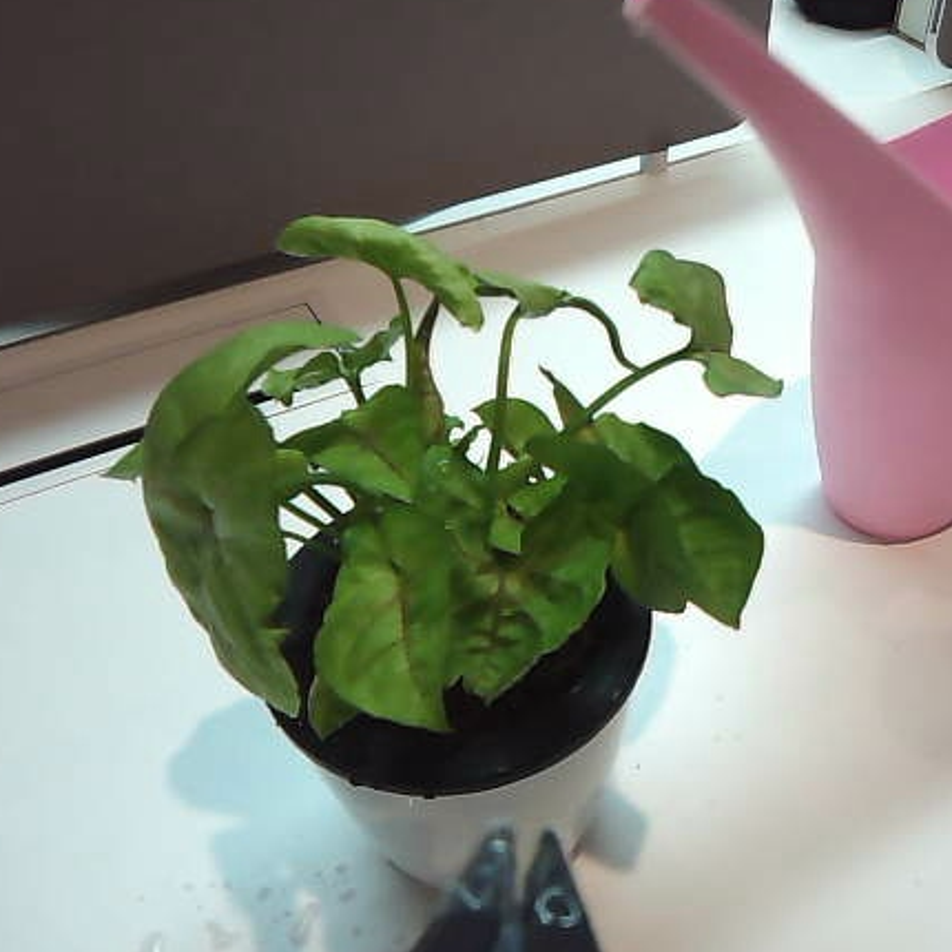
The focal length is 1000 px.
Does the TCP fall short of the potted plant at (430, 583) after 6 centimetres along its heading? Answer in JSON.
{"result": true}
How far do I shift left or right to line up with the potted plant at (430, 583)? Give it in cm. Answer in JSON. Count right as positive.
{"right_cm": -3.9}
